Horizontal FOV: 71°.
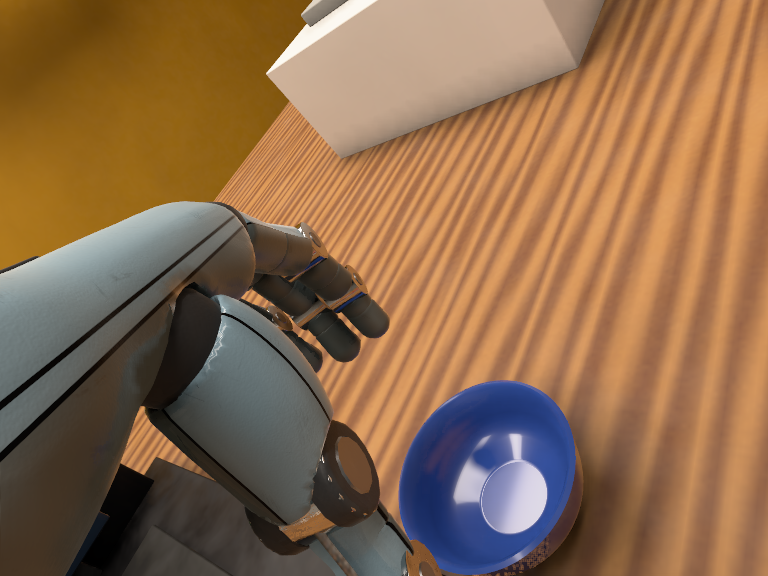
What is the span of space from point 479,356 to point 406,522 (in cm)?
13.8

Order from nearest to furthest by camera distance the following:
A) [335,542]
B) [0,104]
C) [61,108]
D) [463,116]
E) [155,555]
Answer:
[335,542] → [155,555] → [463,116] → [0,104] → [61,108]

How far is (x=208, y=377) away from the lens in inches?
3.97

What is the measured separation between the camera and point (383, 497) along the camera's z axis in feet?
1.167

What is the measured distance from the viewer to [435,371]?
1.311 ft

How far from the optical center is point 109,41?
210.0 centimetres

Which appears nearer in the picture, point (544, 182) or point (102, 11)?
point (544, 182)

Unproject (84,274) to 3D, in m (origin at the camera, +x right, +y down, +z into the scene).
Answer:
(-0.048, -0.002, 0.086)

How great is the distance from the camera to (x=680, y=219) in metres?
0.346

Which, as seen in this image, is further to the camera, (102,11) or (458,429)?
(102,11)

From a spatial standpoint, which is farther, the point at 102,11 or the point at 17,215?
the point at 102,11

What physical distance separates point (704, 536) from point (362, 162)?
0.619m

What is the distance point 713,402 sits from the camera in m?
0.263

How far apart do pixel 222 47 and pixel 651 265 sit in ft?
8.246

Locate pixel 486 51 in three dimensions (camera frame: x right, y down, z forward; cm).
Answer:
(10.8, -24.9, 57.1)

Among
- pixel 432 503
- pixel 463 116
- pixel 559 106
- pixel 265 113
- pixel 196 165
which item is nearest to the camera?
pixel 432 503

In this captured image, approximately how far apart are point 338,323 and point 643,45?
43.3 cm

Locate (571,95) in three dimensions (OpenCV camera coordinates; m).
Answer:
(0.181, -0.185, 0.522)

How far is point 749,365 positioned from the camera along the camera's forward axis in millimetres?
263

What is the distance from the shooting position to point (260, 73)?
256.0cm

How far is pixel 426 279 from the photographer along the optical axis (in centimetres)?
48.1

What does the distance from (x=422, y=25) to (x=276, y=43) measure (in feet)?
7.604

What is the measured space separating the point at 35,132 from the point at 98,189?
0.268 metres
